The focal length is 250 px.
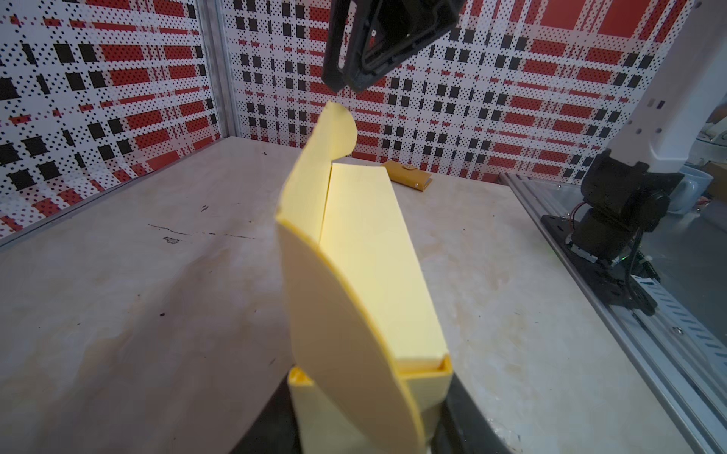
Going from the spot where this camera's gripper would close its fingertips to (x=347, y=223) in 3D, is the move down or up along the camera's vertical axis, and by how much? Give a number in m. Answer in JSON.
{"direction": "up", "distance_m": 0.051}

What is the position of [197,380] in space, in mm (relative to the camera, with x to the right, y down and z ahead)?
(-141, 120, 210)

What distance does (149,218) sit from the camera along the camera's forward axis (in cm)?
36.0

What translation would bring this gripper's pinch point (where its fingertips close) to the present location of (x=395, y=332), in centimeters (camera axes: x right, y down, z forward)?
(0.8, -2.4, -2.5)

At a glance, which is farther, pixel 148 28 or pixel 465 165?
pixel 465 165

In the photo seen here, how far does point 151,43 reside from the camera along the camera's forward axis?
0.471m

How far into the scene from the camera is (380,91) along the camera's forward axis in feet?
2.030

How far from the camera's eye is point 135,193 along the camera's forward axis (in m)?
0.404

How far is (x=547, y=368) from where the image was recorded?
0.845 feet

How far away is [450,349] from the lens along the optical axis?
0.852 feet

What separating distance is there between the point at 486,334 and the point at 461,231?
18.7 centimetres

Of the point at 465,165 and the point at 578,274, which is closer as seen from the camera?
the point at 578,274

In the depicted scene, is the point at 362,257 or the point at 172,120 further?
the point at 172,120

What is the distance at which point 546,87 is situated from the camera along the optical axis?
1.903 feet

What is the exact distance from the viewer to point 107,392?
196 mm

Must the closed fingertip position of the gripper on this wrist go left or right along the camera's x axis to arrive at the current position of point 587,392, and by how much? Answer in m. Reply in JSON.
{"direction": "right", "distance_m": 0.207}

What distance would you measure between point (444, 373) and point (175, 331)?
0.272 metres

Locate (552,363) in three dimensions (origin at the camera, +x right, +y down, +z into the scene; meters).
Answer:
(0.188, 0.133, 0.263)

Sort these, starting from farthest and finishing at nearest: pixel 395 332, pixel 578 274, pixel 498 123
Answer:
pixel 498 123
pixel 578 274
pixel 395 332

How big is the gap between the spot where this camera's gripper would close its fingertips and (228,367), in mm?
186

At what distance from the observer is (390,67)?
0.169m

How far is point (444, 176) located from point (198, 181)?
510 millimetres

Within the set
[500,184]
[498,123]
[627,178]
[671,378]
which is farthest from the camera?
[500,184]

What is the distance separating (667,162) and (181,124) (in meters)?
0.807

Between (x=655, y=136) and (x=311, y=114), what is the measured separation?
626 mm

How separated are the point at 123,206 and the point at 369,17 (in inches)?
17.13

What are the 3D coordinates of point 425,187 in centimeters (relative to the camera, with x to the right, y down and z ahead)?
(11.9, -7.2, 54.0)
